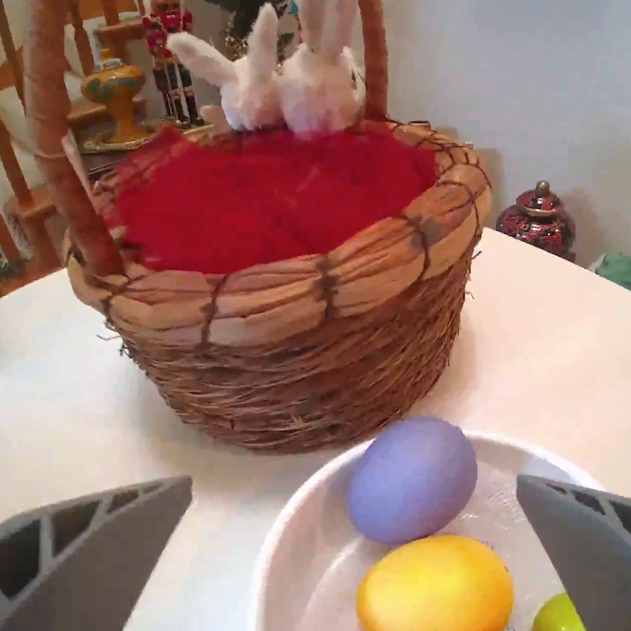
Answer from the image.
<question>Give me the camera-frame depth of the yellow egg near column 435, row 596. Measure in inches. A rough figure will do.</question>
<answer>6 inches</answer>
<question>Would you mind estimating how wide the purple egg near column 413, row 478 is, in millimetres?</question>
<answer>52 millimetres</answer>
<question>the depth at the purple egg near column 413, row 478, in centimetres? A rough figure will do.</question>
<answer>16 centimetres</answer>
